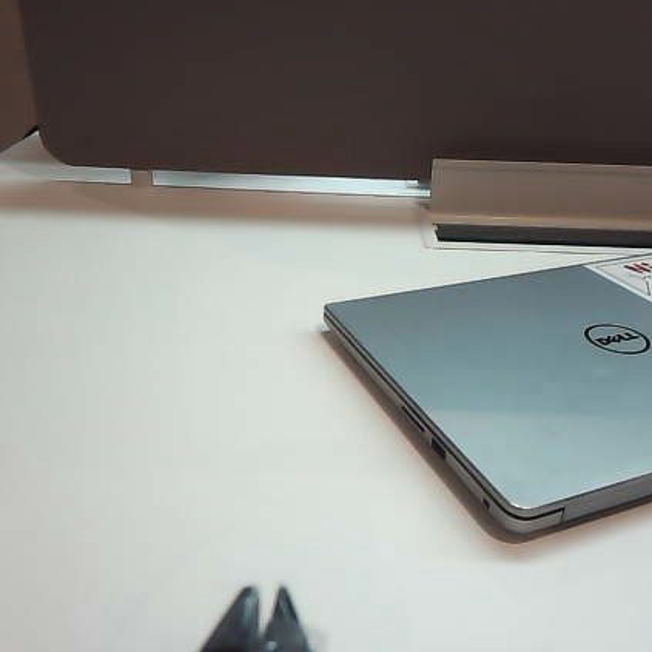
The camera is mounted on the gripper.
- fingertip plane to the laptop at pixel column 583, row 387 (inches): 11
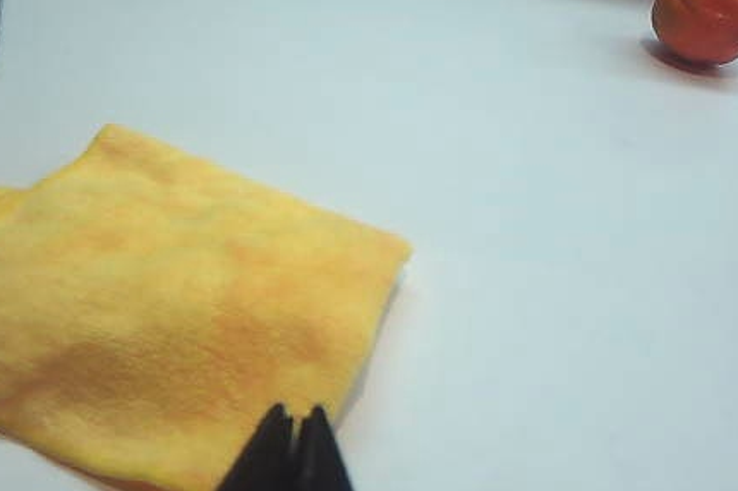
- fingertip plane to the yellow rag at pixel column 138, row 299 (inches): 5
